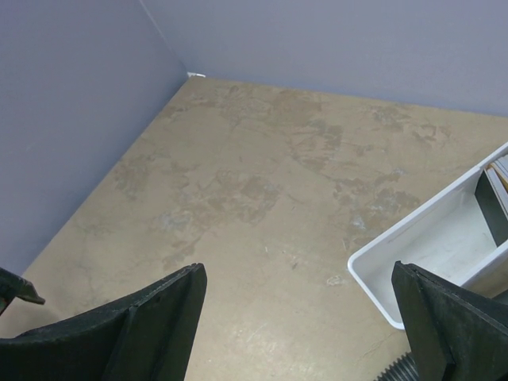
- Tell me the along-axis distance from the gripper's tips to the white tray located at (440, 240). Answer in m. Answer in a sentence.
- For the fingertips to be even with the white tray located at (440, 240), the arm must advance 0.199 m.
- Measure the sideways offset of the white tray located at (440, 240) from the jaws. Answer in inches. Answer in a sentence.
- To be in line with the white tray located at (440, 240), the fingertips should slide 7.0 in right.
